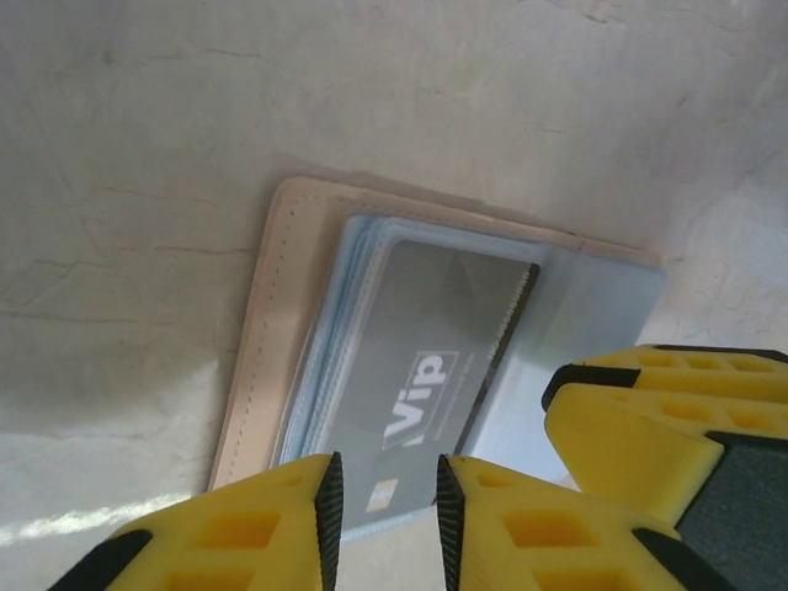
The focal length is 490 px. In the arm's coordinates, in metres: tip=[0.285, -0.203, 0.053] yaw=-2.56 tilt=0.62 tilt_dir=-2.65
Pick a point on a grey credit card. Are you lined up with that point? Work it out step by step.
Grey credit card: at (445, 304)
Spot straight below the gripper: (324, 405)
Offset right in the picture ~ 0.034 m
Offset up in the picture ~ 0.016 m
Picture right, in the arm's axes = (cos(yaw), sin(yaw)) = (cos(-2.56), sin(-2.56)) = (-0.836, -0.549)
Picture up, in the arm's axes = (-sin(yaw), cos(yaw)) = (0.549, -0.836)
Move = offset right * picture right + offset up * picture up = 0.034 * (-0.836, -0.549) + 0.016 * (0.549, -0.836) = (-0.020, -0.032) m
New position = tip + move = (0.285, -0.203) + (-0.020, -0.032) = (0.265, -0.235) m
Length of the move = sqrt((-0.020)**2 + (-0.032)**2) = 0.038 m
Lined up (within 0.02 m)? 0.038 >= 0.02, so no
